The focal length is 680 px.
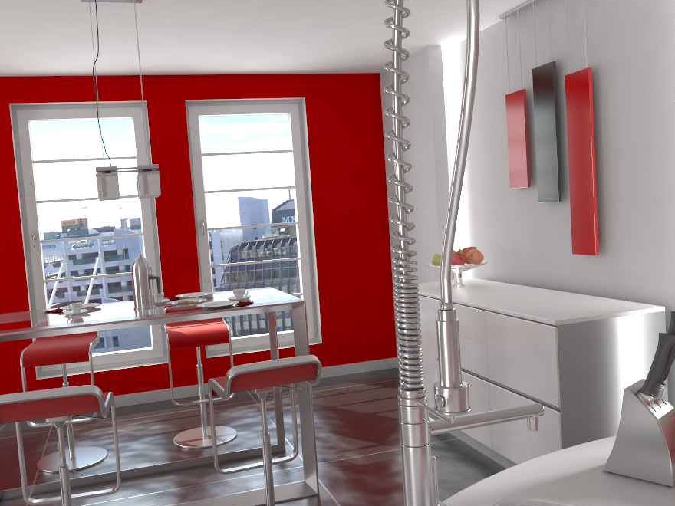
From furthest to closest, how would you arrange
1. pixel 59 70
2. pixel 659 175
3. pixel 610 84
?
pixel 59 70, pixel 610 84, pixel 659 175

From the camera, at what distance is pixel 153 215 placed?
18.1 feet

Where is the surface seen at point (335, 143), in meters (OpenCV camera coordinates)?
(-0.02, -0.94, 5.84)

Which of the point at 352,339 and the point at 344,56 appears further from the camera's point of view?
the point at 352,339

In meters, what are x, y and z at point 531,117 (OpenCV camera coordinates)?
(1.20, -0.84, 4.26)

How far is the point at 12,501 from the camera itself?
11.8ft

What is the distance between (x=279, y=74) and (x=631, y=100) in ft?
9.95

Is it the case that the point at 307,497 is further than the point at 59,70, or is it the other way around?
the point at 59,70

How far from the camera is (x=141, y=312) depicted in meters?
3.36

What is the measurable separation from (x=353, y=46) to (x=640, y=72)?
212cm

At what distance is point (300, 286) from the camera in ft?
19.4

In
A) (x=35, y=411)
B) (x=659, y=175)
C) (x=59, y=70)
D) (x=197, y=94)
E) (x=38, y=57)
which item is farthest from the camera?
(x=197, y=94)

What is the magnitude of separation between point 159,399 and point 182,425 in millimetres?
768

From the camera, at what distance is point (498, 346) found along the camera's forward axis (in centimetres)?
354

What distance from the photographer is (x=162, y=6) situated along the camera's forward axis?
12.0 feet

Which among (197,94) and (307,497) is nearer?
(307,497)

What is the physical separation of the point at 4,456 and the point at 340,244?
3024mm

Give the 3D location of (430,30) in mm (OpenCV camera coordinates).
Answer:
(625, -1498, 4605)

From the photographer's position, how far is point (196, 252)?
5503 millimetres

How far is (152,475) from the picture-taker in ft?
12.6

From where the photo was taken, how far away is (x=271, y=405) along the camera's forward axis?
16.8ft

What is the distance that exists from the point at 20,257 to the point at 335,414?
265 cm

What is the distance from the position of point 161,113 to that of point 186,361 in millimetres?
2002
